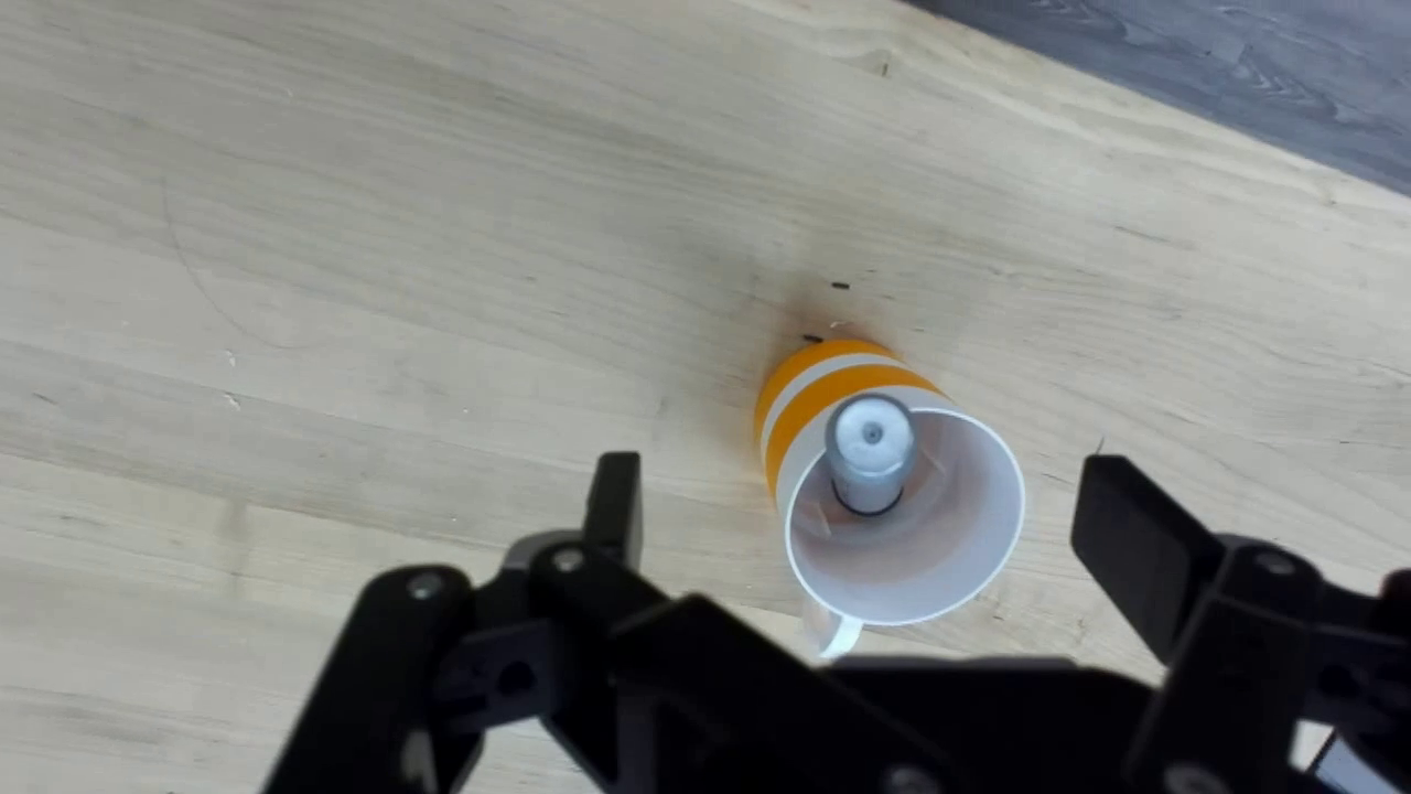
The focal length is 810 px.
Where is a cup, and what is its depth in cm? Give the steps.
Location: (926, 569)
Endpoints: (843, 339), (939, 616)
Apparent size = √((939 − 843)² + (616 − 339)²) = 293 px
True size ≈ 10.0 cm
Distance = focal length × true size / apparent size = 810 × 10.0 / 293 = 27.6 cm
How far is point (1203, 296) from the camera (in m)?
0.313
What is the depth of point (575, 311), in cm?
28.9
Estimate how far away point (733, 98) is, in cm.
27.0
